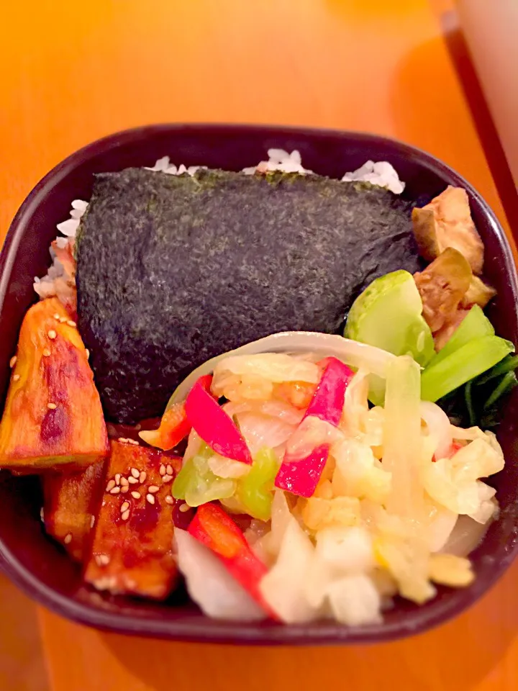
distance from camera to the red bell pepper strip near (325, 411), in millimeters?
around 211 millimetres

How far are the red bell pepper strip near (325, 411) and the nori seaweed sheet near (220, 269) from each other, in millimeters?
around 60 millimetres

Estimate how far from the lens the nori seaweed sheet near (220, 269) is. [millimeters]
around 244 millimetres

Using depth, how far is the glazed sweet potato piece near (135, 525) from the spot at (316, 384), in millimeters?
around 62 millimetres

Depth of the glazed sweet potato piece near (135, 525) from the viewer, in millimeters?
around 217 millimetres

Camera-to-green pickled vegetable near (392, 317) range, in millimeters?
around 234 millimetres

